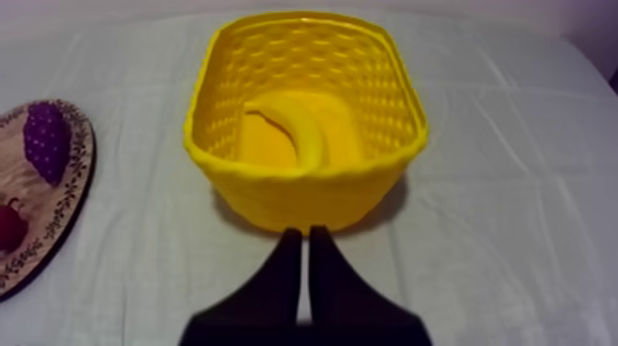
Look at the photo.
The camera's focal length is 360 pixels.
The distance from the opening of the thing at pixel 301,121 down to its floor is 0.10 m.
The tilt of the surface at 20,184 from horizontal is 2°.
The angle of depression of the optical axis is 53°.
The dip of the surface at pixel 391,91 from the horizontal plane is 75°.
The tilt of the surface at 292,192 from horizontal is 84°.
